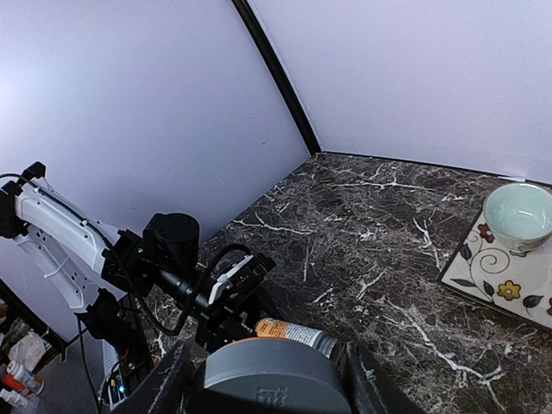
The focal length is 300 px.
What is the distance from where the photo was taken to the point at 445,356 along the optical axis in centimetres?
28.0

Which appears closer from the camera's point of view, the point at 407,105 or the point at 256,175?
the point at 407,105

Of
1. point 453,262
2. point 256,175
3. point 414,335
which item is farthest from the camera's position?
point 256,175

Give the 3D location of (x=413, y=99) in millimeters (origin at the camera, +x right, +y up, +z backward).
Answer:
(315, 234, -557)

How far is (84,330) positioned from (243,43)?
95.9cm

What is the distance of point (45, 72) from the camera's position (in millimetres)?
526

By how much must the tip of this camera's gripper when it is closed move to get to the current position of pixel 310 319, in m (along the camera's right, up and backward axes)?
(0.065, -0.121, -0.340)

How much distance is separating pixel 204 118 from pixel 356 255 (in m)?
0.543

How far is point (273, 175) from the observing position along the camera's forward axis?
0.929 metres

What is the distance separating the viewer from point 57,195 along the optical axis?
37.1 cm

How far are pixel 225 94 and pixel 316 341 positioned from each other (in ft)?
2.300

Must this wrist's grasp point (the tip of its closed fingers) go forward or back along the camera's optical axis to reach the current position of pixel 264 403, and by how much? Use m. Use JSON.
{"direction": "back", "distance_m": 0.024}

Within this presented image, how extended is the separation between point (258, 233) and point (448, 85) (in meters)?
0.533

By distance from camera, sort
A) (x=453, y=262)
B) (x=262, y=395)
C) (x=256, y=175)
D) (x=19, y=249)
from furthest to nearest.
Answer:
(x=256, y=175)
(x=19, y=249)
(x=453, y=262)
(x=262, y=395)

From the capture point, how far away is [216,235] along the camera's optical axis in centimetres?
79.3

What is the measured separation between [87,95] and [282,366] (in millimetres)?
764

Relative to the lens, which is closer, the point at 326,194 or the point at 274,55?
the point at 326,194

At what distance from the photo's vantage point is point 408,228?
48.4cm

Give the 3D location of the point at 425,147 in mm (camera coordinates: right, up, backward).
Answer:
(366, 139, -609)

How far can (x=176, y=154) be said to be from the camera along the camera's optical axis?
0.757m

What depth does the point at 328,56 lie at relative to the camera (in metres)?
0.670

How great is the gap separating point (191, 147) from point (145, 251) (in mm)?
469

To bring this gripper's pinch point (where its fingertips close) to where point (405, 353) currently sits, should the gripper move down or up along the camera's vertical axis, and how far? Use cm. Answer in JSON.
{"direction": "down", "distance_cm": 13.0}

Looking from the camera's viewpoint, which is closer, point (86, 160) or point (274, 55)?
point (86, 160)

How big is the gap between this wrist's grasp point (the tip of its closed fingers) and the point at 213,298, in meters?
0.266

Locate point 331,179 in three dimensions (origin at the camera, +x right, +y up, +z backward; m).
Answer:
(0.164, 0.072, -0.748)

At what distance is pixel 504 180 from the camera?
0.437 m
